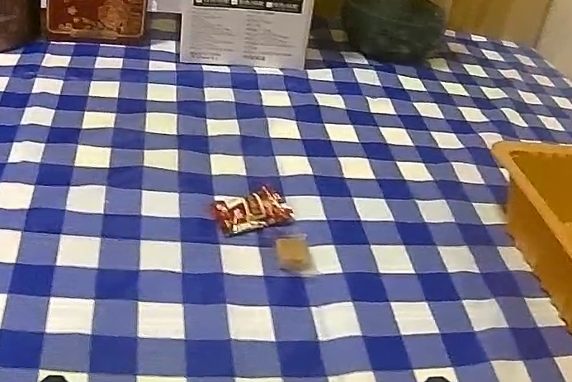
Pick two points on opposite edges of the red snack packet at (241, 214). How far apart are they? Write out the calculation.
Real size ≈ 5.3 cm
Endpoints: (218, 221), (284, 202)
Size in pixels = √((284 − 218)² + (221 − 202)²) = 69 px
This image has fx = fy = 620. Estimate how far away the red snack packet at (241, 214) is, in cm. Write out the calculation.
Distance from the camera = focal length × real size / size in pixels = 620 × 5.3 / 69 = 47.6 cm
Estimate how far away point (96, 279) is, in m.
0.386
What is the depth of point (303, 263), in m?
0.419
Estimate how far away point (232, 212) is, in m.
0.445
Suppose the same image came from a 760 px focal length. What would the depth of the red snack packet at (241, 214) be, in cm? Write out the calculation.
Distance from the camera = focal length × real size / size in pixels = 760 × 5.3 / 69 = 58.4 cm
